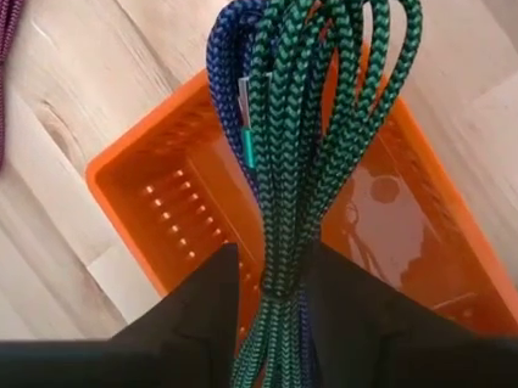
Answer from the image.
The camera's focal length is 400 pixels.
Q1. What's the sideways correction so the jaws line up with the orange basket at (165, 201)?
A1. That's 4.3 cm left.

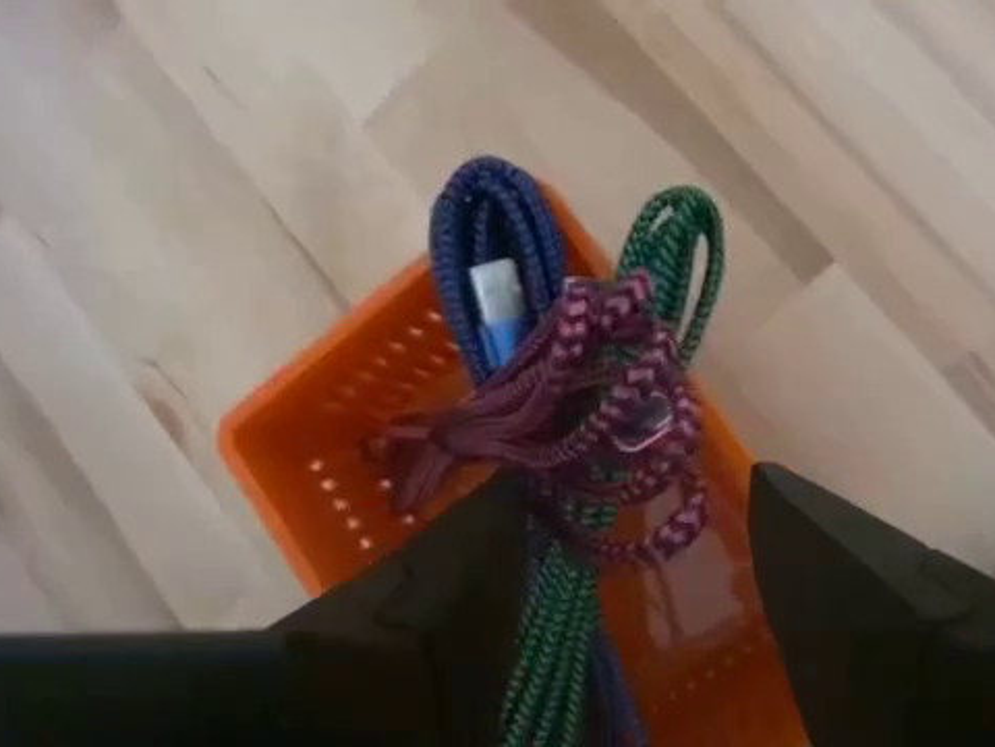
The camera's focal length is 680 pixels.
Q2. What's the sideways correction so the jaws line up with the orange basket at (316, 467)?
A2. That's 8.9 cm left.

